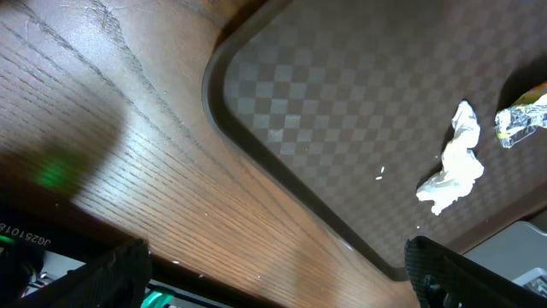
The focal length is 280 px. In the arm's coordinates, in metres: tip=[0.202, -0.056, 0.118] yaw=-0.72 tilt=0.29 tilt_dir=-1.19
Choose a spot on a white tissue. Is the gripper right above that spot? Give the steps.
White tissue: pixel (449, 185)
Spot straight below the gripper: (228, 105)
Error right in the picture: about 0.216 m
Error up in the picture: about -0.101 m
Picture right, in the arm's axes = (cos(yaw), sin(yaw)) = (cos(-0.72), sin(-0.72)) = (0.752, -0.659)
Picture up, in the arm's axes = (-sin(yaw), cos(yaw)) = (0.659, 0.752)
Move = error right * picture right + error up * picture up = 0.216 * (0.752, -0.659) + (-0.101) * (0.659, 0.752) = (0.096, -0.218) m
Goal = tip + move = (0.202, -0.056) + (0.096, -0.218) = (0.298, -0.274) m
Distance to move = sqrt(0.096^2 + (-0.218)^2) = 0.238 m
Lined up (within 0.02 m)? 0.238 >= 0.02, so no
